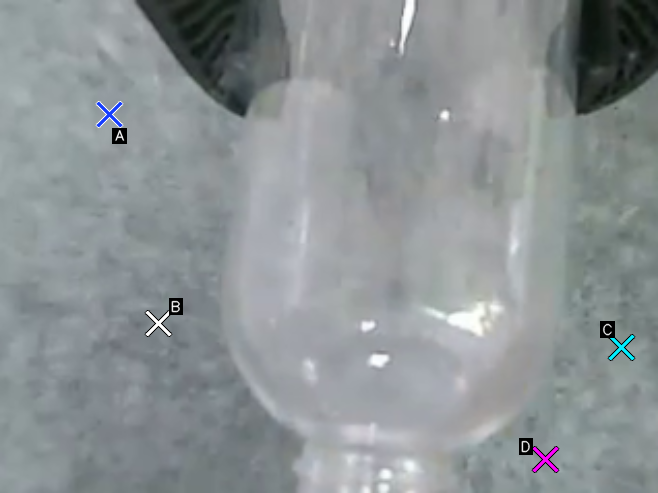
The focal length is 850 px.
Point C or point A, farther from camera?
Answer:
point A
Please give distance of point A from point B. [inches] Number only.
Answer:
2.5
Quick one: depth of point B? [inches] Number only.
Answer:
9.6
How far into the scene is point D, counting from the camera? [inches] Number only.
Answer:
8.4
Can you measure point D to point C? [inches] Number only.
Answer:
1.3
